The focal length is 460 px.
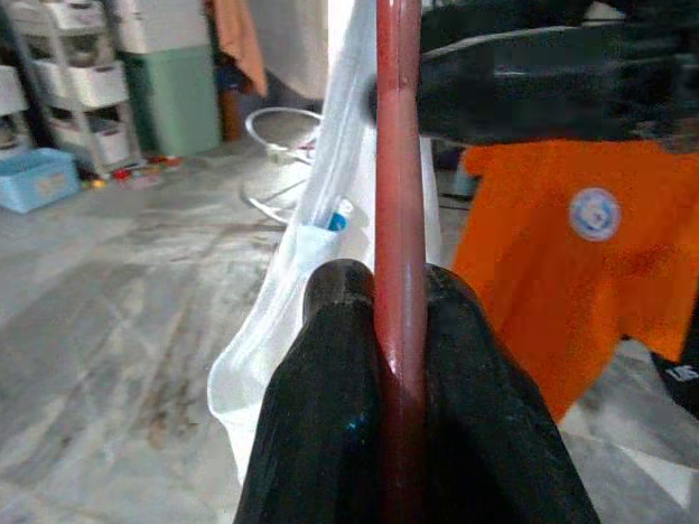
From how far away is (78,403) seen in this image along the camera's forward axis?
1026 millimetres

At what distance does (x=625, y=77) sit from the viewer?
98 millimetres

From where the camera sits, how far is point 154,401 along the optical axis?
1.036m

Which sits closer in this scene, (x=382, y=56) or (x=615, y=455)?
(x=382, y=56)

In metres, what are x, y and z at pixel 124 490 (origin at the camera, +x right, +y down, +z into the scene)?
(-0.425, 0.433, 0.865)

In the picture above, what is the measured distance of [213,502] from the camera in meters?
0.851

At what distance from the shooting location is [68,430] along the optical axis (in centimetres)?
96.8

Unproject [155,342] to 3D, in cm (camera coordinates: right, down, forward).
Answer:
(-50.9, 20.9, 119.9)

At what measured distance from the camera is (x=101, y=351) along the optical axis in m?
1.166

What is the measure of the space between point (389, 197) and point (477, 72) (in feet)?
0.144

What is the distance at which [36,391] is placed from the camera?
1.054 m

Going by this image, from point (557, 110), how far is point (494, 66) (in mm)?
18

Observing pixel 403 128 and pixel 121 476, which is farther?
pixel 121 476

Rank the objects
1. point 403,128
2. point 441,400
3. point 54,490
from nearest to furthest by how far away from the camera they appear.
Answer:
1. point 441,400
2. point 403,128
3. point 54,490

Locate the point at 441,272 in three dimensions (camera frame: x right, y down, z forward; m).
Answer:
(0.016, 0.002, 0.080)

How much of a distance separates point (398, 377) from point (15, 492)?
1.100 m

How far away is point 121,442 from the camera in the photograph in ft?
3.108

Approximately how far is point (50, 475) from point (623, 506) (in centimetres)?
110.2

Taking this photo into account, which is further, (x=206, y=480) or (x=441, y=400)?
(x=206, y=480)

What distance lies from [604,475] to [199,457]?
82.1 centimetres

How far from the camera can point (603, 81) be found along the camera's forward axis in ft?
0.324

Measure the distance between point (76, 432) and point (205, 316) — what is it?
0.423 metres

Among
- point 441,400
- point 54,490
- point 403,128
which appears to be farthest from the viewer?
point 54,490
